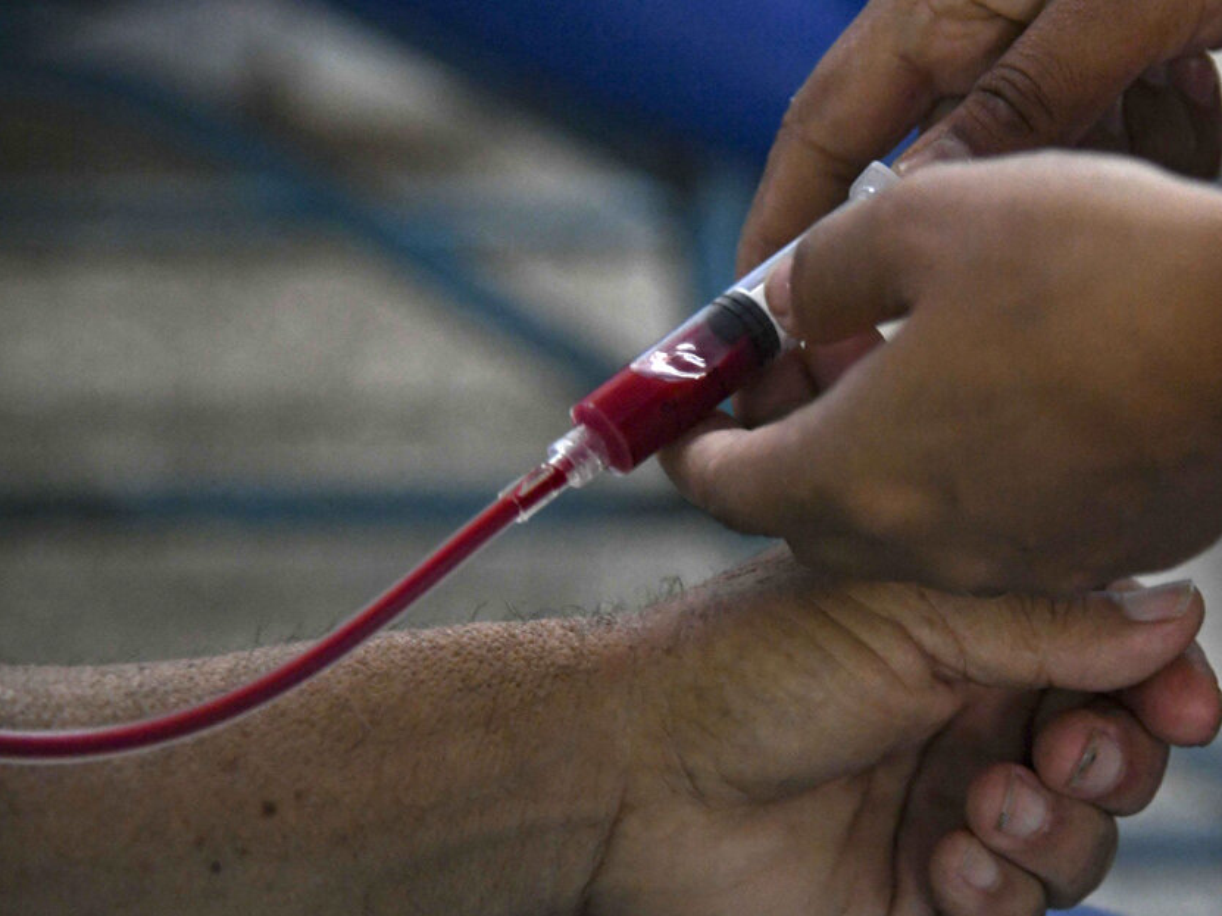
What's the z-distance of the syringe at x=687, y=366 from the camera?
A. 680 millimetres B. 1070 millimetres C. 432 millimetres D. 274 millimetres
C.
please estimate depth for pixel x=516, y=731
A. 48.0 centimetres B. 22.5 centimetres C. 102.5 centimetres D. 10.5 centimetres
A.
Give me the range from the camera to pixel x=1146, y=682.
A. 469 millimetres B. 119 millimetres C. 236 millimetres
A.
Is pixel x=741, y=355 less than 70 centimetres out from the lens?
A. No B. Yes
B.
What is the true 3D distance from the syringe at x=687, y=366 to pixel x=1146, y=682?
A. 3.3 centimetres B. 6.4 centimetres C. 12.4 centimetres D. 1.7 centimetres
C.
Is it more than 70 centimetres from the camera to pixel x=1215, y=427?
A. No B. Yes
A.
